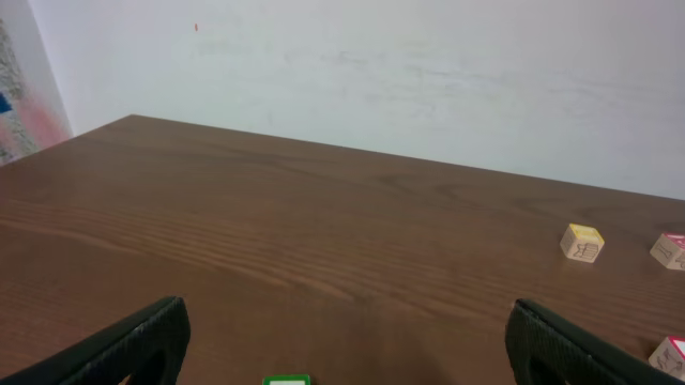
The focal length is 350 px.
the spot at pixel <206, 135> depth estimate - 623 mm
proximity winner the spot at pixel <254, 116> vs the spot at pixel <302, 268> - the spot at pixel <302, 268>
closer to camera (the spot at pixel <384, 270> vs the spot at pixel <609, 103>) - the spot at pixel <384, 270>
camera-to-spot at pixel <557, 185> distance - 552 mm
the spot at pixel <510, 128> distance from lens - 581 mm
3D dist the spot at pixel <510, 128> to the spot at pixel <254, 116> - 452 mm
